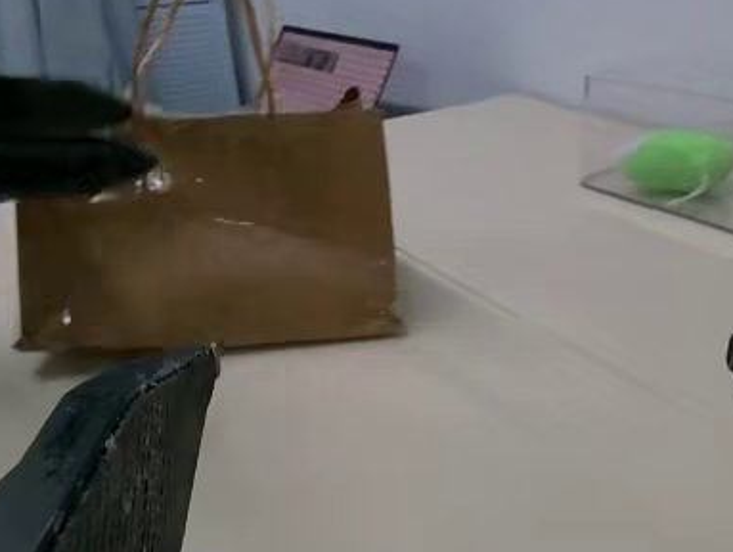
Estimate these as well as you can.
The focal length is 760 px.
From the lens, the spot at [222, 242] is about 0.406 m away.
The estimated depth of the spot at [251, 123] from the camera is 0.397 m.
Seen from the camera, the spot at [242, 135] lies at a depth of 0.398 m.
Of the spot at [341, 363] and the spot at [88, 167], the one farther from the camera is the spot at [341, 363].
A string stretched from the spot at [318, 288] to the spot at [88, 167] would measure 0.134 m.
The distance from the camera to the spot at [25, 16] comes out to 1.107 m.
